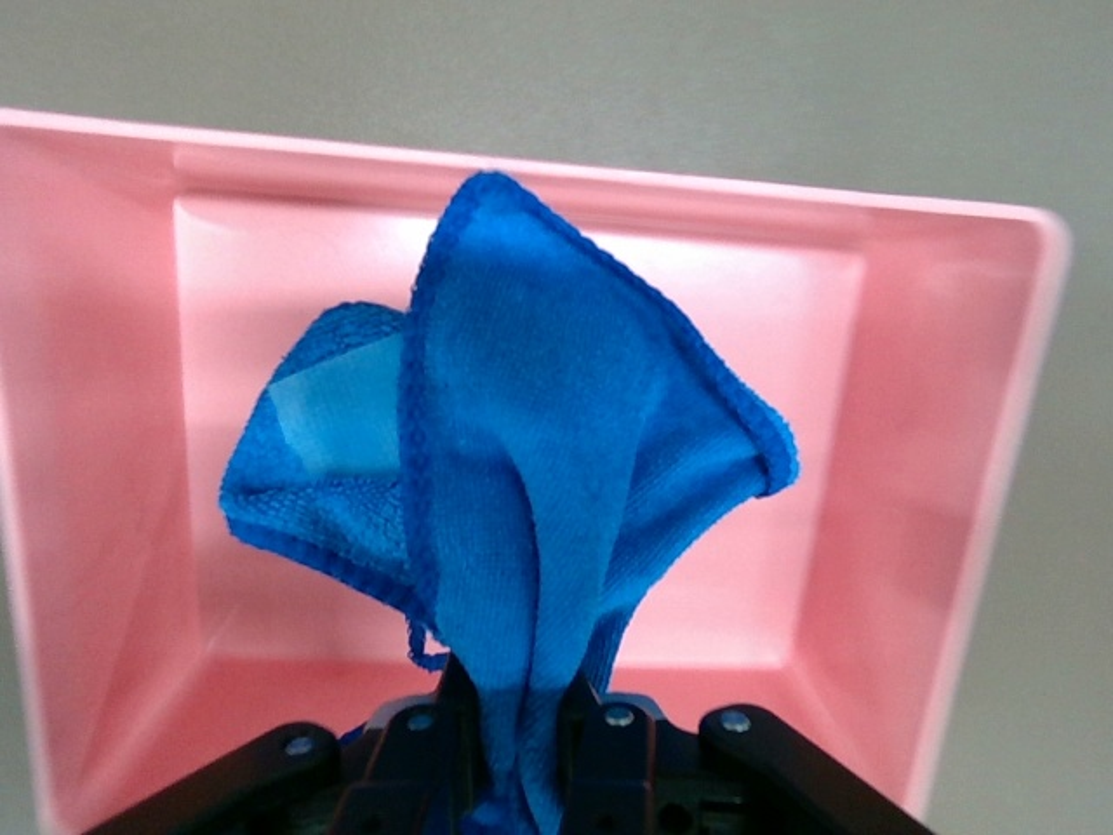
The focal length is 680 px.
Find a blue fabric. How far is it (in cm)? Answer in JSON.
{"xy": [578, 435], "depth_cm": 13.1}
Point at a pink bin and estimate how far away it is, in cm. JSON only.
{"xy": [171, 256], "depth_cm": 27.6}
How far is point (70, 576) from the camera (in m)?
0.229
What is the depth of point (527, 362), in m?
0.134
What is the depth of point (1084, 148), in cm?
29.8
